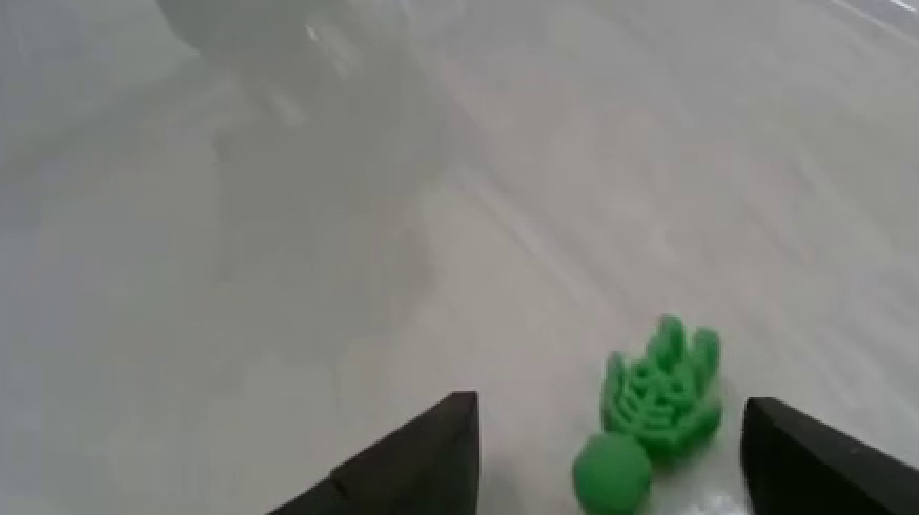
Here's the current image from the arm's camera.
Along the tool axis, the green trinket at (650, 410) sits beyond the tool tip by 7 mm.
